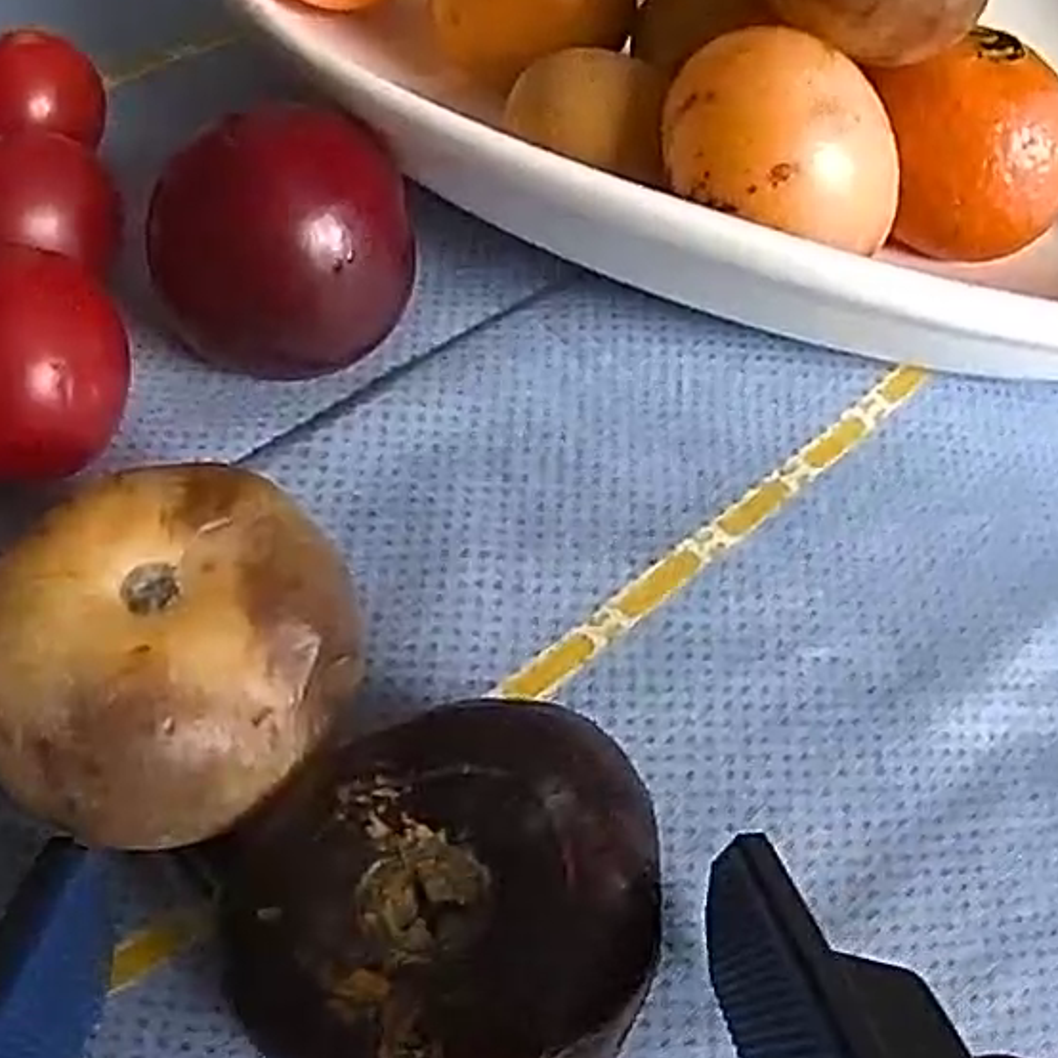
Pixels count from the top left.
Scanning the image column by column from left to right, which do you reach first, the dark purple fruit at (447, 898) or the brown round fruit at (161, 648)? the brown round fruit
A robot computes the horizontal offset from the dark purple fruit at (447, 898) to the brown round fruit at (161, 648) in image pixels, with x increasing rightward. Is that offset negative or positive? negative
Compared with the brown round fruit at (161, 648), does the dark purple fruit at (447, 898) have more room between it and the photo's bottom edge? no
